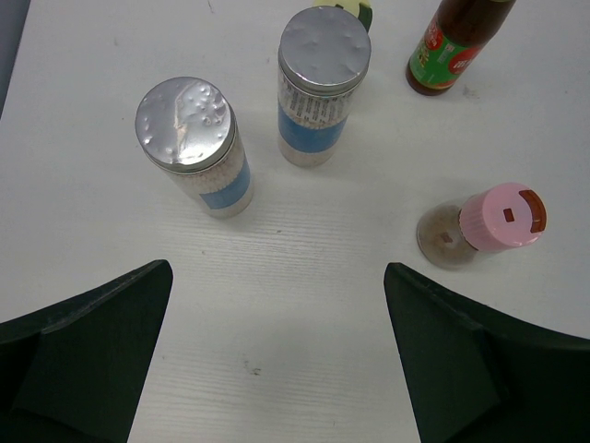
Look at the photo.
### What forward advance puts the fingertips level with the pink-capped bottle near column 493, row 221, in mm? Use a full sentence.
Along where the gripper points, the separation between its tips and the pink-capped bottle near column 493, row 221 is 79 mm.

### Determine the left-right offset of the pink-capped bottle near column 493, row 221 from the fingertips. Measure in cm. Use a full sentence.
The left/right gap between the gripper fingers and the pink-capped bottle near column 493, row 221 measures 14.5 cm right.

